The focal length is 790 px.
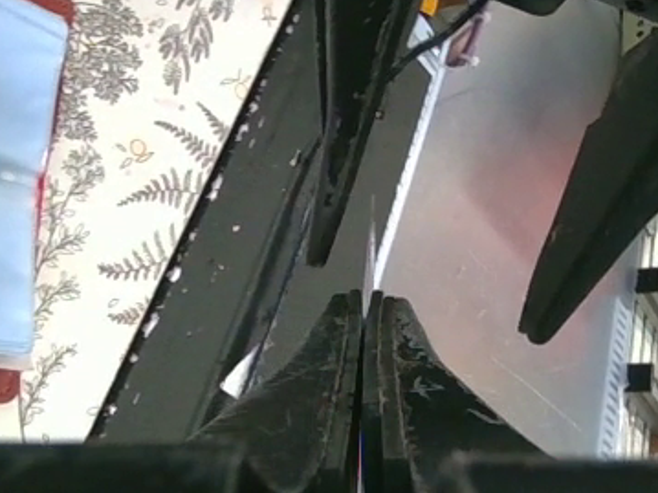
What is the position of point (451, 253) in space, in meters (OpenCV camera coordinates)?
(0.084, 0.005, 0.530)

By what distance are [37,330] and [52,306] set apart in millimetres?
11

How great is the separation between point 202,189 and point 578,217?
0.234 metres

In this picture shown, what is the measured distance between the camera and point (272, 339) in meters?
0.390

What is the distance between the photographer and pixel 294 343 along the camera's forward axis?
0.402 metres

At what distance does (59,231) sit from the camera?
314 mm

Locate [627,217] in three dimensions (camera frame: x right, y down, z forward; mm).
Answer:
(60, -6, 154)

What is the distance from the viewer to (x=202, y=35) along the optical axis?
381 mm

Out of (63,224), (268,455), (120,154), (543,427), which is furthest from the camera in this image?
(543,427)

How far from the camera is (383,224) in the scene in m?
0.472

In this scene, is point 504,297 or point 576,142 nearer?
point 504,297

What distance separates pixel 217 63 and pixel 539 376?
365mm

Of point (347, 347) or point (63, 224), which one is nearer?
point (347, 347)

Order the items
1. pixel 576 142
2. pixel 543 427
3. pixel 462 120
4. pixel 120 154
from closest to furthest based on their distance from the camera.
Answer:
1. pixel 120 154
2. pixel 462 120
3. pixel 543 427
4. pixel 576 142

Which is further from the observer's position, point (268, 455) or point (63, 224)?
point (63, 224)

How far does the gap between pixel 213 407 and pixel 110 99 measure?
143mm

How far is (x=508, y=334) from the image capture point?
57.8 cm

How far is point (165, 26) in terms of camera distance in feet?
1.193

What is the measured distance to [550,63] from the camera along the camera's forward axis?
0.693 meters

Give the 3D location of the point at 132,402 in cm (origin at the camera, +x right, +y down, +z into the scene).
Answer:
(-8.0, 6.3, 33.1)

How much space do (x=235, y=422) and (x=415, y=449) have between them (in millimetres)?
21

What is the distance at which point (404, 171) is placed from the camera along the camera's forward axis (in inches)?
19.45

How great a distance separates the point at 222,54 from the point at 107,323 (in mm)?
146
